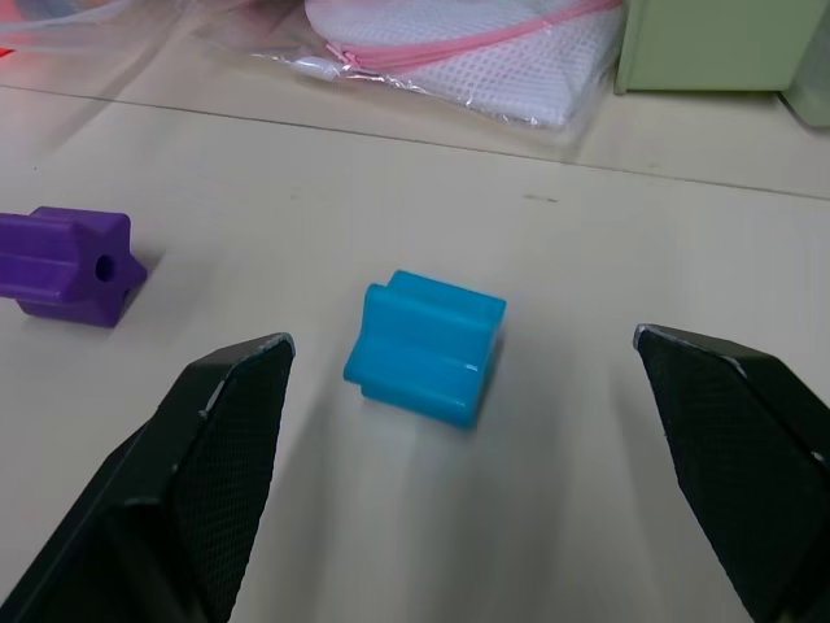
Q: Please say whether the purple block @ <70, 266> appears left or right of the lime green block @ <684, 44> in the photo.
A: left
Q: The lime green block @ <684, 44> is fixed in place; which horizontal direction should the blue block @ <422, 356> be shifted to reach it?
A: right
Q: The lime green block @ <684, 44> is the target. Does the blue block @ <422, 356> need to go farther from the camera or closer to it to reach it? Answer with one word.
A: farther
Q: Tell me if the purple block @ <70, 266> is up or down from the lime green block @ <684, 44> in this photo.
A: down
